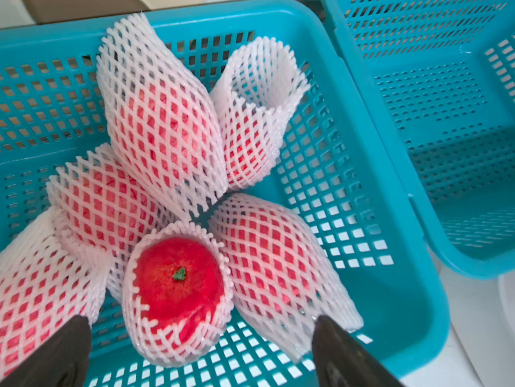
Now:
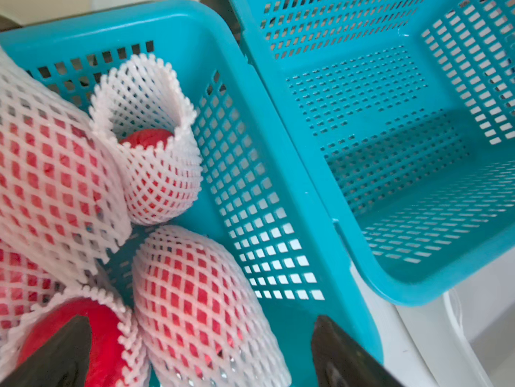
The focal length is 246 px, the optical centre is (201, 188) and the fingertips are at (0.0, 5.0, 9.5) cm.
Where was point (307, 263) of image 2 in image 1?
[379, 231]
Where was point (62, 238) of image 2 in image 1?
[177, 181]
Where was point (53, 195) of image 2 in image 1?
[175, 146]
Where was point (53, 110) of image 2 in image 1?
[179, 77]
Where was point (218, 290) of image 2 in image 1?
[291, 244]
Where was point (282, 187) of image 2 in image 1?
[362, 162]
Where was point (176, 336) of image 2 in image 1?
[257, 280]
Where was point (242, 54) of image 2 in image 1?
[333, 48]
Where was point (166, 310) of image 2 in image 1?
[247, 260]
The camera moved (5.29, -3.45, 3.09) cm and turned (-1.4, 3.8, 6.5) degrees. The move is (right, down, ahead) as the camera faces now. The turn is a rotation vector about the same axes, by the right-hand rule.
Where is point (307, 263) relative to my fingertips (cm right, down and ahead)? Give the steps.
Match in image 1: (379, 231)
Lens distortion: small
With the camera's turn undone = (379, 231) rotated by (1.4, -3.8, -6.5) degrees = (358, 205)
Parallax in y = 205 − 263 = -58 px
Pixels from centre = 205 − 188 = 17 px
Depth = (focal length × move down − pixels from centre × move ahead) ÷ parallax = (246 × (-3.45) − 17 × 3.09) ÷ (-58) = (-848.7 − 52.53) ÷ (-58) = -901.23 ÷ (-58) = 15.5 cm
Right of the camera ≈ 6.7 cm
Down from the camera ≈ 4.5 cm
Offset = (right, down, depth) − fingertips = (6.7, 4.5, 15.5) − (0.0, 5.0, 9.5) = (6.7, -0.5, 6.0) cm
Between the fingers? no
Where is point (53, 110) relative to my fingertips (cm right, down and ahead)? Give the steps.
Match in image 1: (179, 77)
Lens distortion: small
With the camera's turn undone = (179, 77) rotated by (1.4, -3.8, -6.5) degrees = (149, 73)
Parallax in x = 149 − 53 = 96 px
Pixels from centre = 149 − 201 = -52 px
Depth = (focal length × move right − pixels from centre × move ahead) ÷ parallax = (246 × 5.29 − (-52) × 3.09) ÷ 96 = (1301.34 − (-160.68)) ÷ 96 = 1462.02 ÷ 96 = 15.2 cm
Right of the camera ≈ -9.2 cm
Down from the camera ≈ -4.5 cm
Offset = (right, down, depth) − fingertips = (-9.2, -4.5, 15.2) − (0.0, 5.0, 9.5) = (-9.2, -9.5, 5.7) cm
Between the fingers? no
